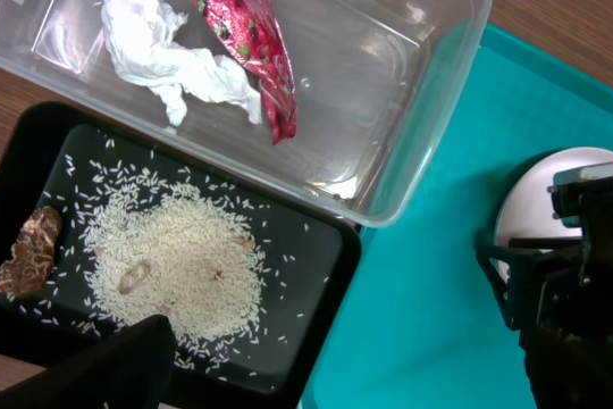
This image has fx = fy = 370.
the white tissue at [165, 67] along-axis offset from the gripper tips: 21.6 cm
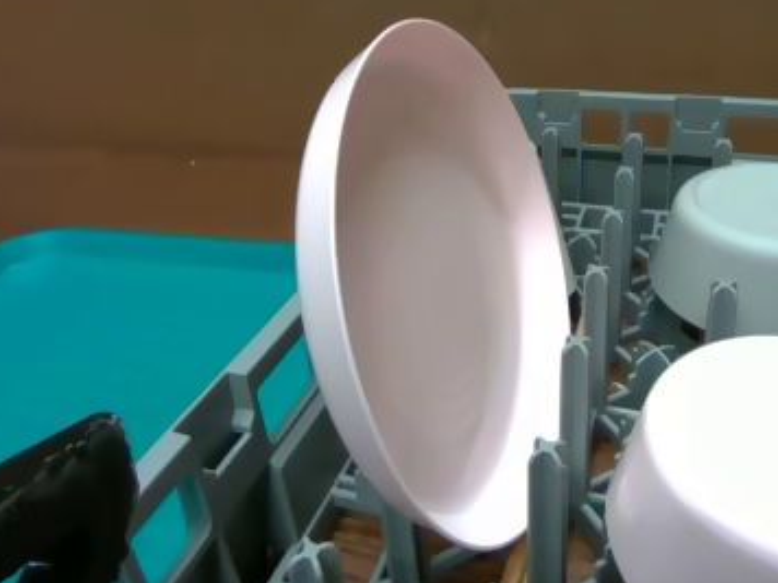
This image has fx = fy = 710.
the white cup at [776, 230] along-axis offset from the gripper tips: 21.2 cm
